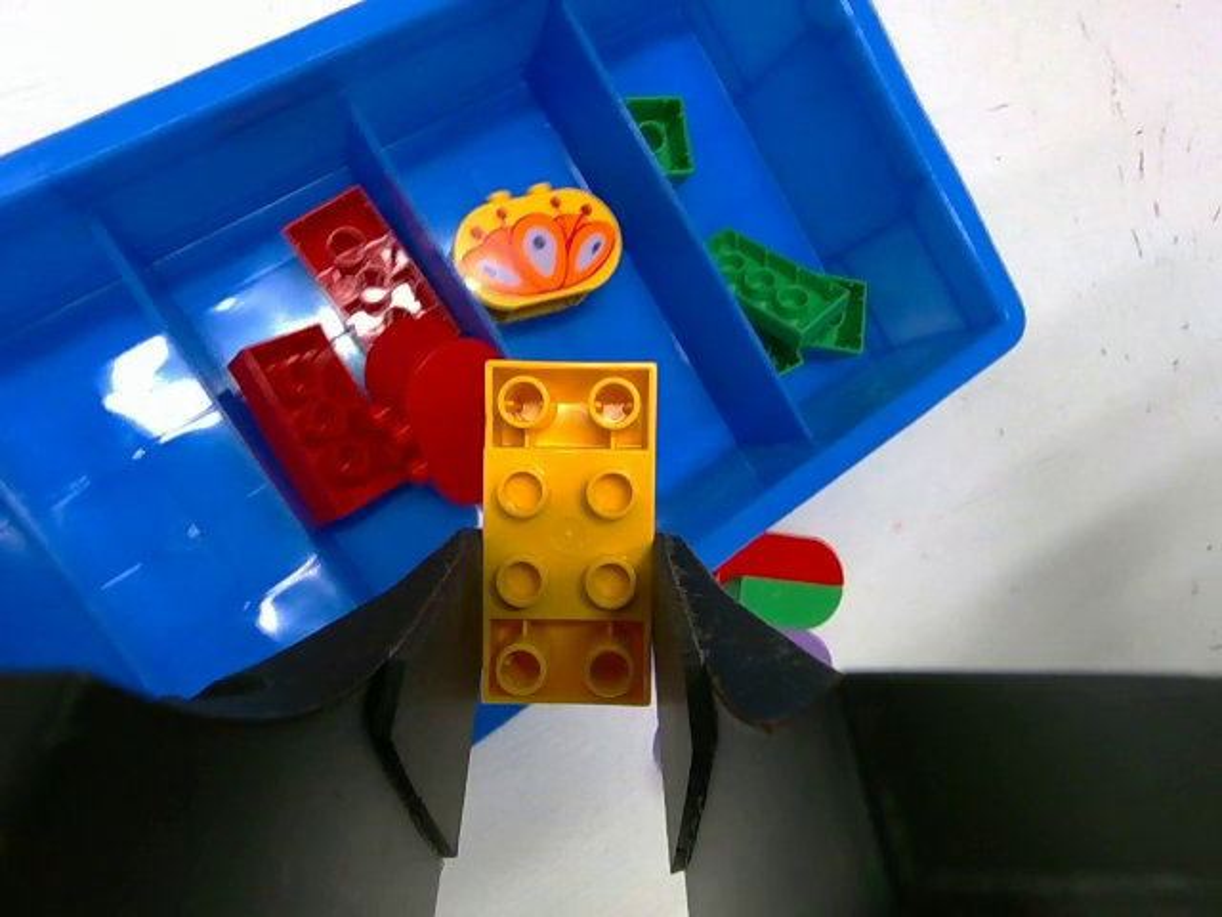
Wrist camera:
Using a camera frame where z increases straight out from the lens, is the z value of the long green plastic brick near (791, 300) smaller than that of the yellow brick near (569, 425)?
Answer: No.
If a laser dot intended for the long green plastic brick near (791, 300) fell on the yellow brick near (569, 425), would the dot be off to the left or right of where it should be?
Answer: Left.
Working right-to-left across the frame, which of the long green plastic brick near (791, 300) and the yellow brick near (569, 425) gets handled last, the long green plastic brick near (791, 300) or the yellow brick near (569, 425)?
Answer: The yellow brick.
